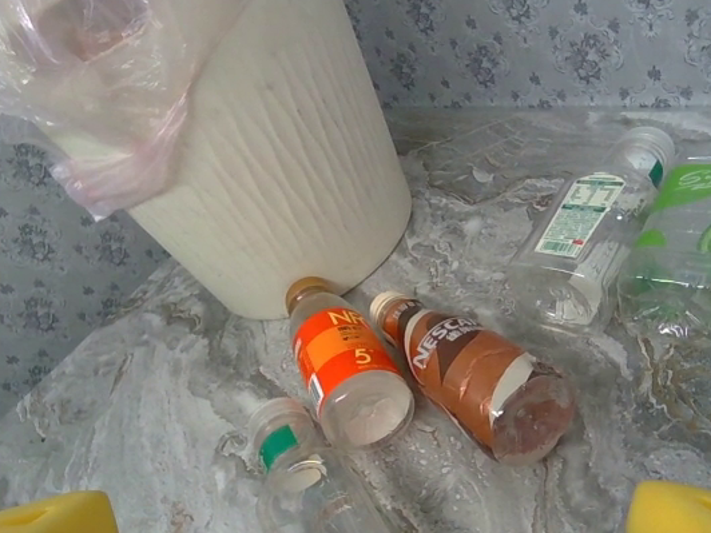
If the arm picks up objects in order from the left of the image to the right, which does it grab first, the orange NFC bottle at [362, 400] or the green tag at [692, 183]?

the orange NFC bottle

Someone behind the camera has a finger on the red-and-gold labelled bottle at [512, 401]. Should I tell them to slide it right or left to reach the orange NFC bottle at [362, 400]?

left

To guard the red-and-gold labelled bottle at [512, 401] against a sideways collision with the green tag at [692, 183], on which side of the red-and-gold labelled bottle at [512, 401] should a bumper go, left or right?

right

